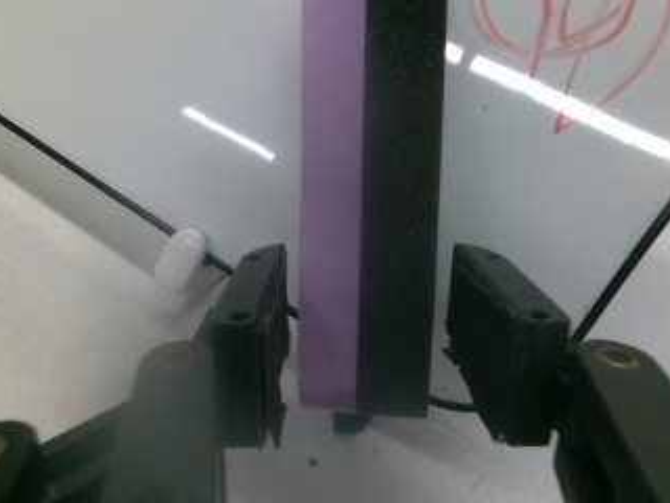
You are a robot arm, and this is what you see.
Depth difference? the point at (195, 283) vs. the point at (639, 195). [cm] Answer in JSON.
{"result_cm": 3.0}

If I'm looking through this camera, how far away is the eraser seen at (369, 200)? [cm] Answer in JSON.
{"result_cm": 8.1}

farther from camera: the point at (472, 441) or the point at (336, 321)? Answer in JSON.
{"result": "point at (472, 441)"}

Between the point at (195, 283) and the eraser seen at (369, 200), what's the distance? [cm] Answer in JSON.
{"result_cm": 9.1}

What depth would a depth sensor at the camera report for the point at (88, 405)? [cm] Answer in JSON.
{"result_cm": 14.0}

The point at (403, 68) is how far from the camera? [cm] Answer in JSON.
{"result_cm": 8.0}

What depth does the camera see the point at (164, 283) at? [cm] Answer in JSON.
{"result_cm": 14.8}

Work out how far the point at (88, 405) is from the point at (336, 321). [cm] Answer in JSON.
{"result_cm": 10.2}

